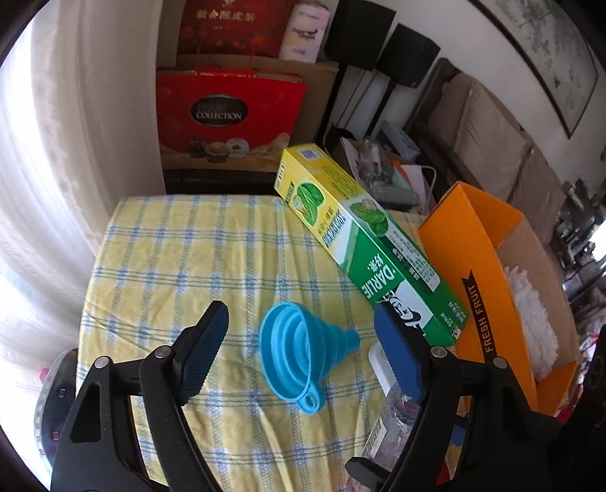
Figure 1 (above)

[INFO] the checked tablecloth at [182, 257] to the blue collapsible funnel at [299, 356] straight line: 5.0in
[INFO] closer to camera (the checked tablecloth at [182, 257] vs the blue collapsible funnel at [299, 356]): the blue collapsible funnel
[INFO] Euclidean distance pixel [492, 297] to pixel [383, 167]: 21.0in
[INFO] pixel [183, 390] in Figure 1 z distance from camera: 2.2in
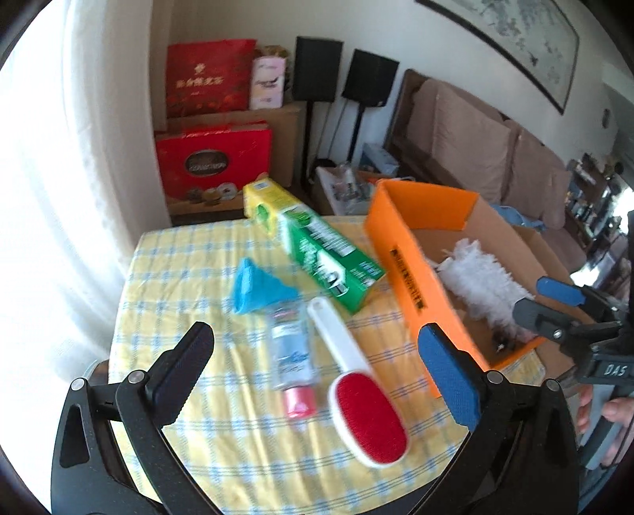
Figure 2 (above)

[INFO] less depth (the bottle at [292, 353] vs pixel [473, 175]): the bottle at [292, 353]
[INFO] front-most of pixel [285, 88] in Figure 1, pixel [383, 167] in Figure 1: pixel [285, 88] in Figure 1
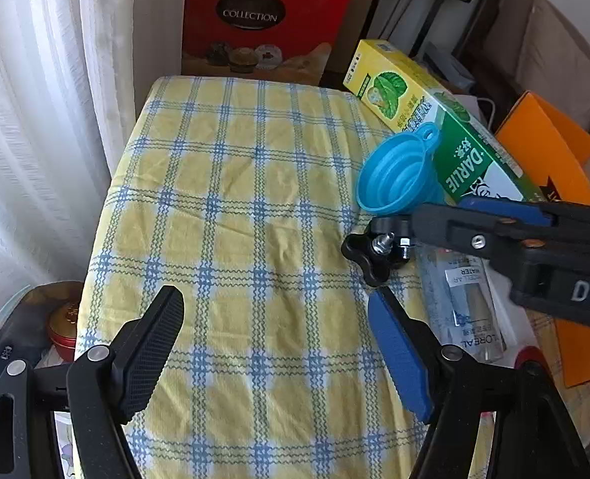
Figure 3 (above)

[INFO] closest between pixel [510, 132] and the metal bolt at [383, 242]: the metal bolt at [383, 242]
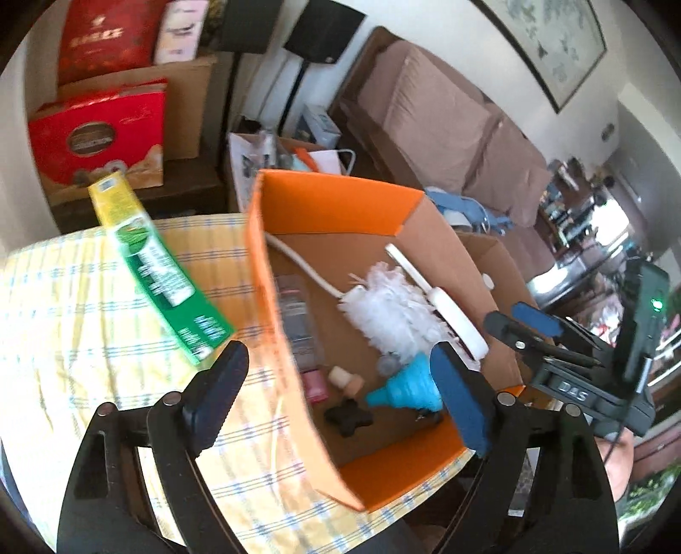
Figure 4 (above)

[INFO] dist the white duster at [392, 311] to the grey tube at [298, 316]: 3.7in
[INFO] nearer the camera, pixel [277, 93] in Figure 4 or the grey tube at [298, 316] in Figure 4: the grey tube at [298, 316] in Figure 4
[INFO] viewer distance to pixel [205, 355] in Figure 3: 5.6in
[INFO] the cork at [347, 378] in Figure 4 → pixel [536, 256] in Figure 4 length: 68.1in
